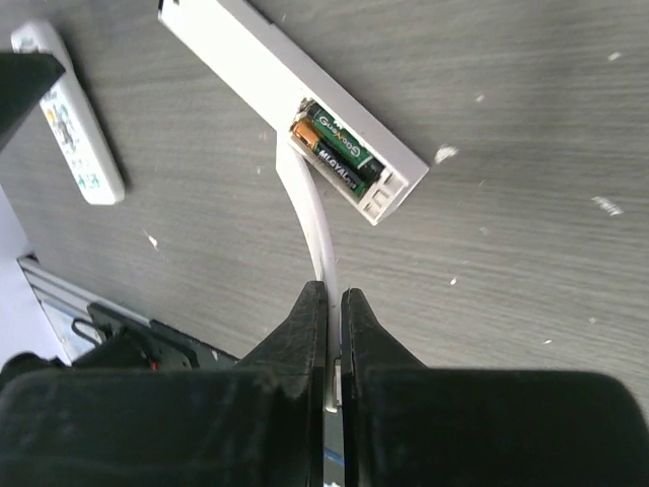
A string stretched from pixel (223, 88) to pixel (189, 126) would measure 4.6 cm.
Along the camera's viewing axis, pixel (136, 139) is 32.4 cm out.
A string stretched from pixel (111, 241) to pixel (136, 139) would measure 15.1 cm.
